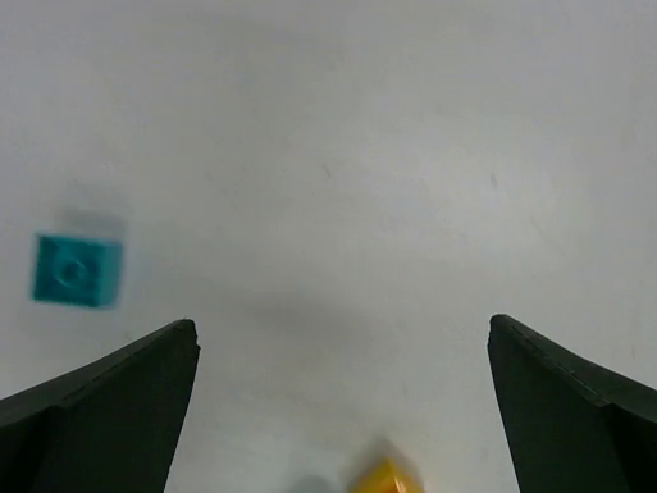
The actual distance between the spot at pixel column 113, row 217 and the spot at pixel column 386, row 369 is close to 159mm.
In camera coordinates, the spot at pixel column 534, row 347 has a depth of 109mm.
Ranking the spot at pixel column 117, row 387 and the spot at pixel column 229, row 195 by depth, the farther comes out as the spot at pixel column 229, row 195.
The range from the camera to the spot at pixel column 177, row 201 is 261mm.
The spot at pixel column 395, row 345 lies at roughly 264mm from the camera.
